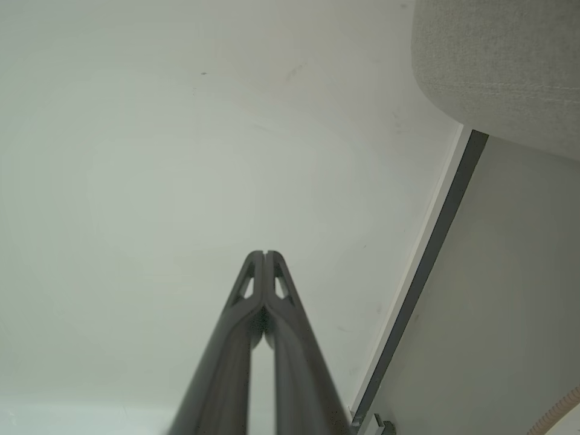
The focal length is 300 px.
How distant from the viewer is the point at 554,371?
460 mm

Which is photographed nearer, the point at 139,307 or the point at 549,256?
the point at 549,256

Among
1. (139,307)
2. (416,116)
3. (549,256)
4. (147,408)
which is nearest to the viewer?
(549,256)

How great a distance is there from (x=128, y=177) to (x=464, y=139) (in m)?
0.695

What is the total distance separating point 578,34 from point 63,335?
1.063 m

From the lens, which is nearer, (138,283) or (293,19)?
(293,19)

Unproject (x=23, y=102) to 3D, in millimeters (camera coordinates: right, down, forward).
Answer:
(-500, -219, 520)

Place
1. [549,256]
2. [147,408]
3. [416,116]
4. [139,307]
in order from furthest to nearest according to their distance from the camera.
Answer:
1. [147,408]
2. [139,307]
3. [416,116]
4. [549,256]

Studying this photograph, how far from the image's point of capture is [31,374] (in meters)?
0.782

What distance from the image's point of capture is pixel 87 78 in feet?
1.708

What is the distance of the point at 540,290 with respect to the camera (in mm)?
507

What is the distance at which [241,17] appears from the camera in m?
0.512

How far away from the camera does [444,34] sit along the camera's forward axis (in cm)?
28.0

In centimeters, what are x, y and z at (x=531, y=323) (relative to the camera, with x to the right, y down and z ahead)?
(42.1, 18.4, 51.3)

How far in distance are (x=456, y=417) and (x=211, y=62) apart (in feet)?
2.942

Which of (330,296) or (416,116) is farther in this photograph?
(330,296)

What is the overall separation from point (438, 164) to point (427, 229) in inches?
6.05

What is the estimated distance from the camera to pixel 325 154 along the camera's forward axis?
2.030ft

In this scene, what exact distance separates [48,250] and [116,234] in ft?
0.579

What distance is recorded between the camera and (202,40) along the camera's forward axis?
51.9 centimetres

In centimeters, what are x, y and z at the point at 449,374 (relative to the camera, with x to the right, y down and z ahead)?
(37.7, 36.9, 68.2)

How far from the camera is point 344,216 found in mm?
678

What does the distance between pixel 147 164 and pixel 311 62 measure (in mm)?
372
